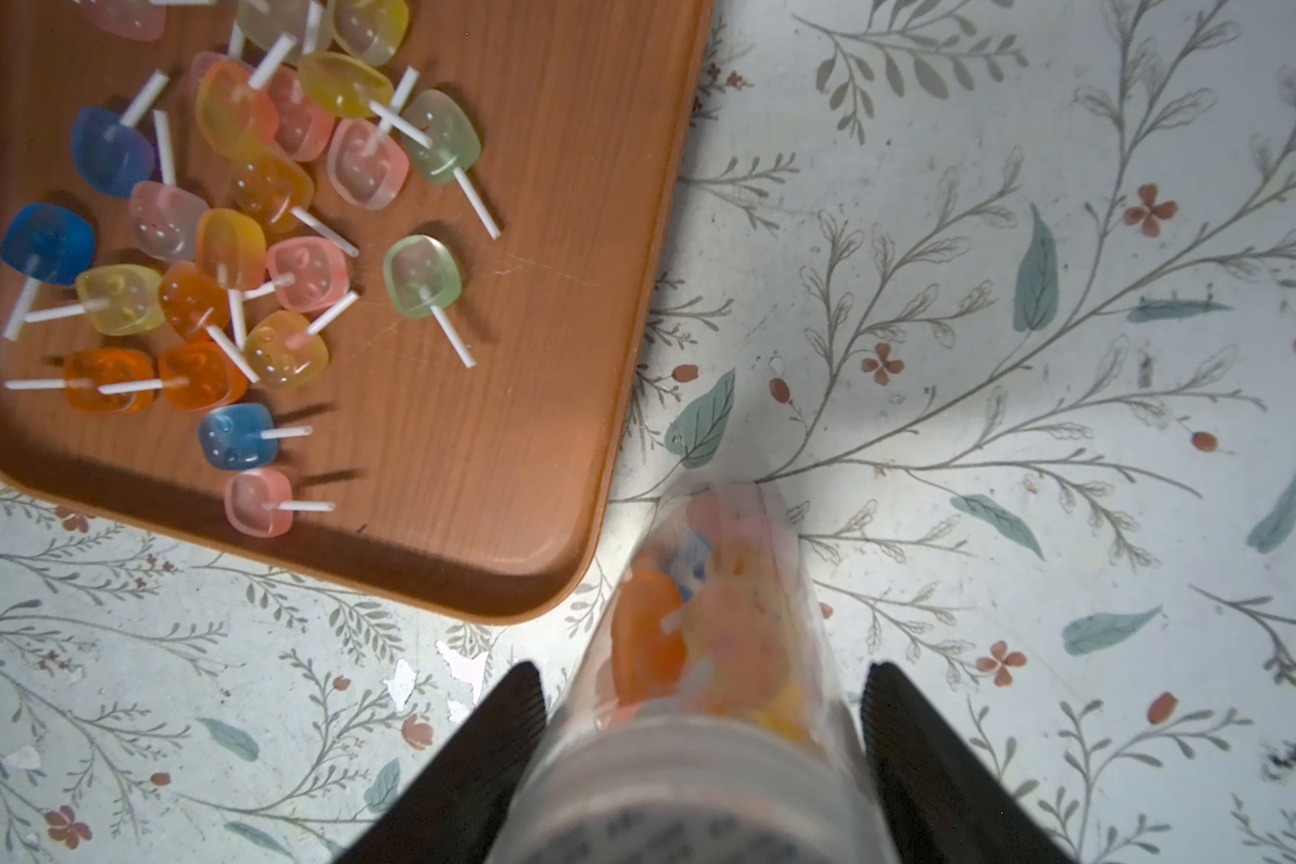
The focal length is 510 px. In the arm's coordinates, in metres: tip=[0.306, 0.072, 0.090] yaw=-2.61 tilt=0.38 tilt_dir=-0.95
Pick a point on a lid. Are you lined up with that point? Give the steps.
Lid: at (694, 813)
Spot straight below the gripper: (722, 543)
Offset right in the image ≈ 0.000 m
Offset up in the image ≈ 0.013 m (measured parallel to the ground, though from here the point appears below the landing spot)
Image right, in the arm's axes = (cos(yaw), sin(yaw)) = (cos(-2.61), sin(-2.61)) = (-0.862, -0.507)
Image up, in the arm's axes = (-sin(yaw), cos(yaw)) = (0.507, -0.862)
Move = offset right · image right + offset up · image up = 0.000 · (-0.862, -0.507) + 0.013 · (0.507, -0.862) = (0.007, -0.011) m
New position = tip + move = (0.306, 0.072) + (0.007, -0.011) = (0.313, 0.061) m
Length of the move = √(0.007² + (-0.011)²) = 0.013 m
Lined up (within 0.02 m)? 0.013 < 0.02, so yes
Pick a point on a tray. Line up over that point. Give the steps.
Tray: at (460, 462)
Spot straight below the gripper: (722, 543)
Offset right in the image ≈ -0.088 m
Offset up in the image ≈ 0.025 m
Image right, in the arm's axes = (cos(yaw), sin(yaw)) = (cos(-2.61), sin(-2.61)) = (-0.862, -0.507)
Image up, in the arm's axes = (-sin(yaw), cos(yaw)) = (0.507, -0.862)
Move = offset right · image right + offset up · image up = -0.088 · (-0.862, -0.507) + 0.025 · (0.507, -0.862) = (0.089, 0.023) m
New position = tip + move = (0.306, 0.072) + (0.089, 0.023) = (0.395, 0.095) m
Length of the move = √(0.089² + 0.023²) = 0.092 m
Lined up to begin with (within 0.02 m)? 0.092 ≥ 0.02, so no
